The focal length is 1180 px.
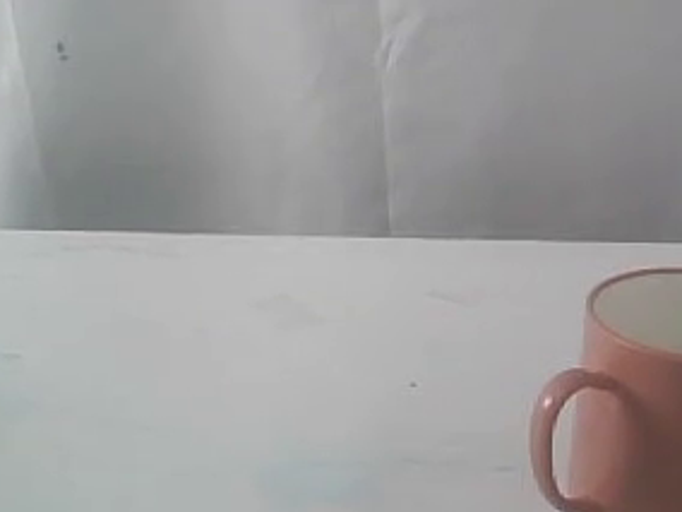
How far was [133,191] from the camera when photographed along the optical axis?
2.790 ft

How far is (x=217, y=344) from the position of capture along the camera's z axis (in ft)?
2.030

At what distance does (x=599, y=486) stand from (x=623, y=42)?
16.59 inches

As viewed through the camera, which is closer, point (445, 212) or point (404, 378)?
point (404, 378)

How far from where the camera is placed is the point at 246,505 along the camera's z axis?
0.479 m

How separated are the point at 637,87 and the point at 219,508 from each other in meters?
0.447

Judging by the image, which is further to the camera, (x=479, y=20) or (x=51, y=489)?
(x=479, y=20)

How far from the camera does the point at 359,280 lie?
0.696 meters

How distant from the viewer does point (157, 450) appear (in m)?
0.521

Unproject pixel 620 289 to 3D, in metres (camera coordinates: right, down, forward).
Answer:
(0.110, 0.013, 0.460)

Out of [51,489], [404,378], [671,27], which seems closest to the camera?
[51,489]

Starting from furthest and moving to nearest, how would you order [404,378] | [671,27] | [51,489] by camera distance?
[671,27]
[404,378]
[51,489]

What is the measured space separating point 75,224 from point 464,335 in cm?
35.8

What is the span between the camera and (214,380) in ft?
1.909

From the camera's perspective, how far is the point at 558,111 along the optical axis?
2.599 feet

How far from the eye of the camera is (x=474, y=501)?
476 millimetres

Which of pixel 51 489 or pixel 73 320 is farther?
pixel 73 320

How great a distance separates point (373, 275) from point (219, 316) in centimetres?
10.1

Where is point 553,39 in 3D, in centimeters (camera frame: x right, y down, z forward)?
(13.9, -14.1, 77.7)

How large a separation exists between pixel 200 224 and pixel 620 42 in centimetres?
31.6

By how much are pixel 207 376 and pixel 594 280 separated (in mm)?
241

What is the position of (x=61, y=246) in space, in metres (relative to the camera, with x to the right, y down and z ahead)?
(-0.174, -0.005, 0.756)

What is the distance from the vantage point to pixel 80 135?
0.843 meters
